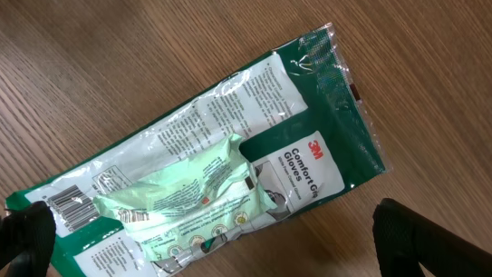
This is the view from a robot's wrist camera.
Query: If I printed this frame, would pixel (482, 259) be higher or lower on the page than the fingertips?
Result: Lower.
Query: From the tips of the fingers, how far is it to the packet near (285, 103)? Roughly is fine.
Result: About 158 millimetres.
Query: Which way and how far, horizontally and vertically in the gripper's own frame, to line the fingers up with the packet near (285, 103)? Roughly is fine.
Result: Right: 53 millimetres and down: 25 millimetres.
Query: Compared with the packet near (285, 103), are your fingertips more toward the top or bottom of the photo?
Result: Bottom.
